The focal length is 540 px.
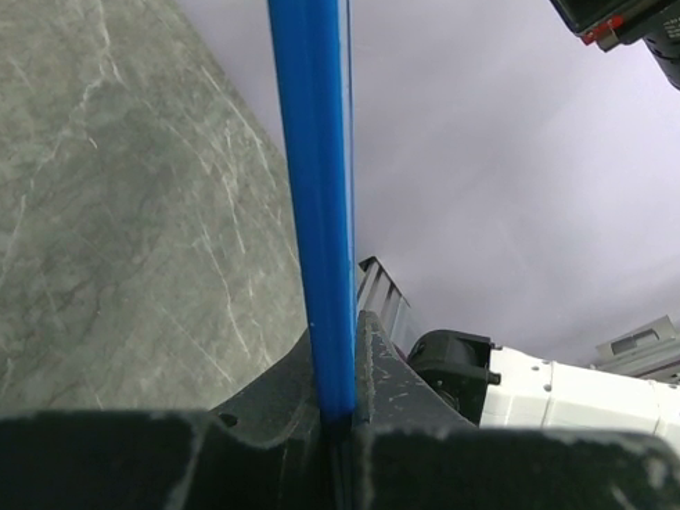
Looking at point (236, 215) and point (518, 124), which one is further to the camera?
point (518, 124)

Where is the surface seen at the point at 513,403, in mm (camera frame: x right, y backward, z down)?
(132, -405, 114)

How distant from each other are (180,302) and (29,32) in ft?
0.742

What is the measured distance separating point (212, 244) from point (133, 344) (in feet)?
0.442

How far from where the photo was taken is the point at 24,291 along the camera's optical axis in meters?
0.315

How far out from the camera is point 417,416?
77 millimetres

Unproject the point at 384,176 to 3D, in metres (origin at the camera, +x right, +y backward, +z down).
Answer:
(0.057, -0.685, -0.099)

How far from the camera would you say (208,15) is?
630 millimetres

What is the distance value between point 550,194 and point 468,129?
13.1 centimetres

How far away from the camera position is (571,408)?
1.307 feet

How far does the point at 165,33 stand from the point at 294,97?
22.60 inches

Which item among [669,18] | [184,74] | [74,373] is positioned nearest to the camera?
[669,18]

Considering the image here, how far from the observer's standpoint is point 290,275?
0.554 metres

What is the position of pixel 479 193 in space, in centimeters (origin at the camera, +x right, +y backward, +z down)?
(17.6, -67.0, -7.7)

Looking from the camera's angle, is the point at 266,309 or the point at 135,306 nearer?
the point at 135,306

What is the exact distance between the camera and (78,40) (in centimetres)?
44.8

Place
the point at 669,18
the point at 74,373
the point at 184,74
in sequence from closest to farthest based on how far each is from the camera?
the point at 669,18
the point at 74,373
the point at 184,74

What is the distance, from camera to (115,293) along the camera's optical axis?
36.6cm

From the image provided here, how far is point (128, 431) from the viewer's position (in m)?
0.035

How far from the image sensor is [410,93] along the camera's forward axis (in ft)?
2.070

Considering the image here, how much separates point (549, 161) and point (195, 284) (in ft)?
1.428

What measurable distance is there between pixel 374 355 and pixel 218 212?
0.416 metres

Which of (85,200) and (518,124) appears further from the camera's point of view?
(518,124)
